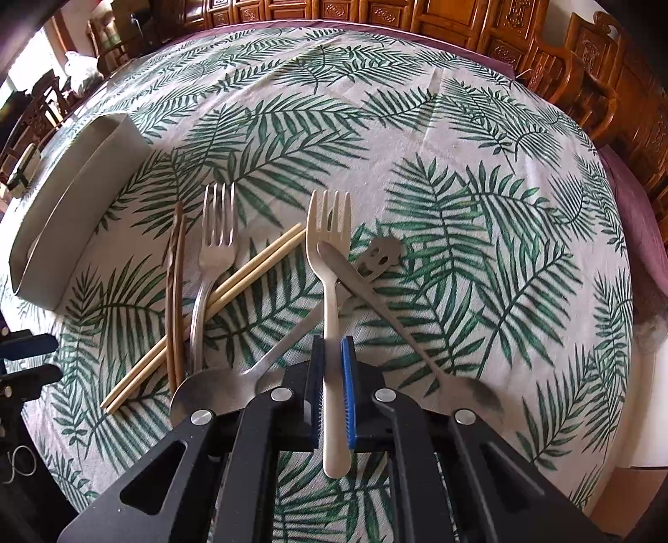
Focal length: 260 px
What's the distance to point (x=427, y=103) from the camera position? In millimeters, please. 203 millimeters
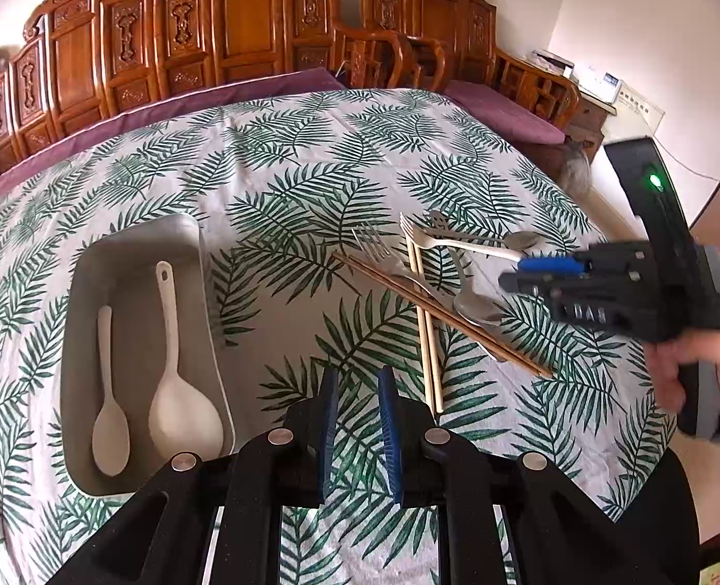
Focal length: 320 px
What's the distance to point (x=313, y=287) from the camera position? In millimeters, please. 266 millimeters
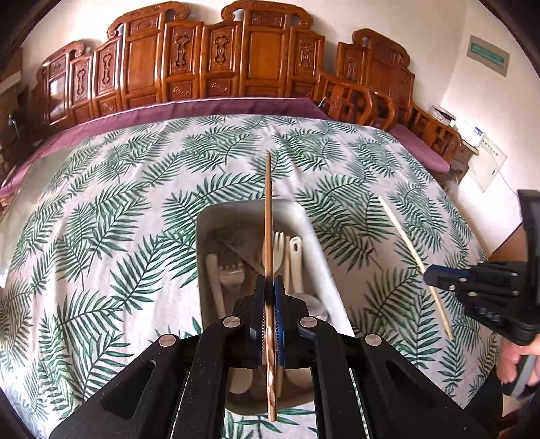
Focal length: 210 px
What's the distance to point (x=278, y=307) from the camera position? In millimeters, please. 90 millimeters
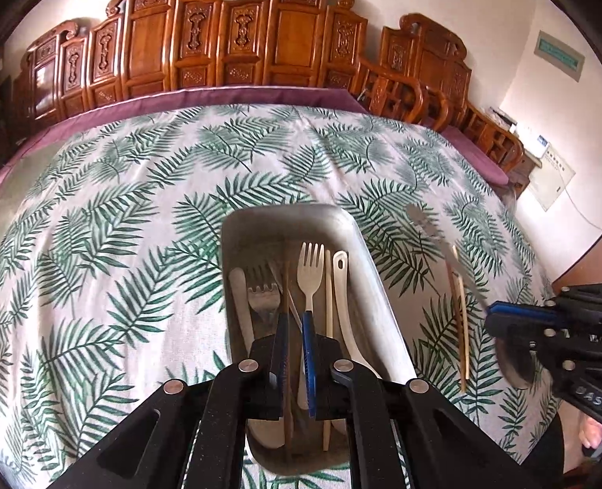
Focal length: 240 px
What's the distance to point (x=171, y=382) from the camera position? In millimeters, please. 63 millimeters
